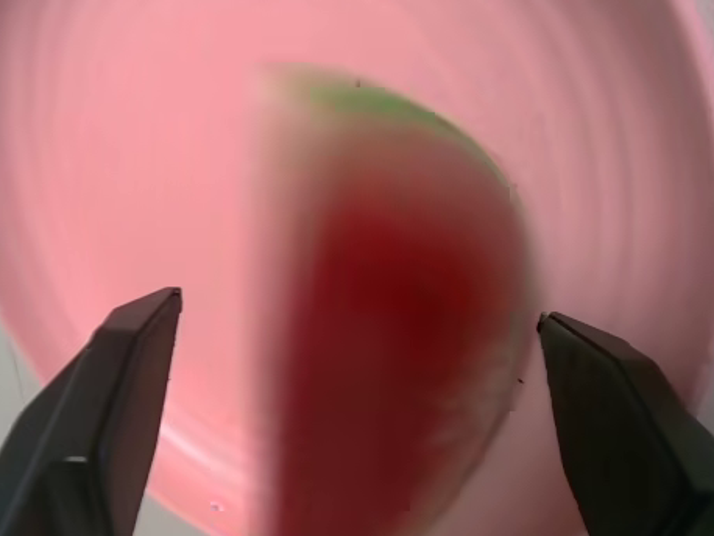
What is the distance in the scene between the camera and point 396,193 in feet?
0.458

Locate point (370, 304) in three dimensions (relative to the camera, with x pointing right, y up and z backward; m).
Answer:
(0.003, -0.009, -0.153)

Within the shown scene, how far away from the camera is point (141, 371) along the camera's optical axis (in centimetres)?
9.5

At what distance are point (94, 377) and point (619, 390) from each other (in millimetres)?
78

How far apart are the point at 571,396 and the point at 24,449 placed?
8.5 cm

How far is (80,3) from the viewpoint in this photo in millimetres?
175

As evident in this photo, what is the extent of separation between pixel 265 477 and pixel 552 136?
0.141 m

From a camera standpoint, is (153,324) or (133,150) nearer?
(153,324)

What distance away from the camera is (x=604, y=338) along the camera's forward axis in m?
0.104

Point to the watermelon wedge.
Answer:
[396,335]

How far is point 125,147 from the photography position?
194 mm

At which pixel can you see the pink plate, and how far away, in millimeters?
(109, 147), 197 millimeters

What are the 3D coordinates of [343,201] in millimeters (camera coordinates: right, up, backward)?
(-3, 16, -149)

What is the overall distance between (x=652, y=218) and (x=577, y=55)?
32 mm

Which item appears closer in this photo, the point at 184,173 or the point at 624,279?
the point at 624,279

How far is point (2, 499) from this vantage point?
0.068 m

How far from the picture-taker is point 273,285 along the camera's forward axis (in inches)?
6.82

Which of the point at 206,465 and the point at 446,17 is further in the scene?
the point at 206,465

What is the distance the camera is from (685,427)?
8.5 cm
